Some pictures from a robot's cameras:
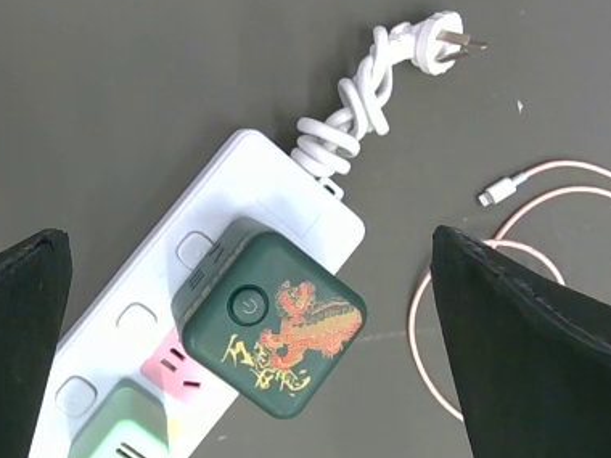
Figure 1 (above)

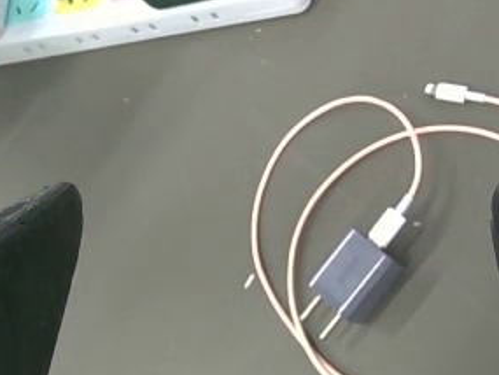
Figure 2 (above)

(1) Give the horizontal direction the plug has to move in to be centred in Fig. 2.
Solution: Left
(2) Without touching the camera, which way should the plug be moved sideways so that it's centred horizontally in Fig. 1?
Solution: Left
